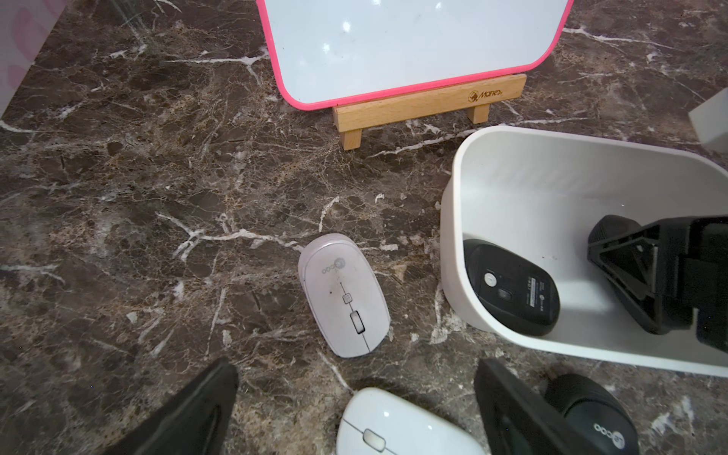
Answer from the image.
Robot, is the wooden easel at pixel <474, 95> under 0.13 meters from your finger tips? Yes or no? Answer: No.
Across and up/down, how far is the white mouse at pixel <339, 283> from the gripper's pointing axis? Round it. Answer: 1 centimeter left, 4 centimeters down.
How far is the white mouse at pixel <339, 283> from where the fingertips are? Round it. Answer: Around 11 centimeters.
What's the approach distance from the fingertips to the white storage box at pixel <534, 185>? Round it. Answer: Around 19 centimeters.
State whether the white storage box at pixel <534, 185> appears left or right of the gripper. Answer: Right.
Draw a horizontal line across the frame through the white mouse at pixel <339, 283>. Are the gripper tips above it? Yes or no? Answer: No.
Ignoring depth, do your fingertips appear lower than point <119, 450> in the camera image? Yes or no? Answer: No.
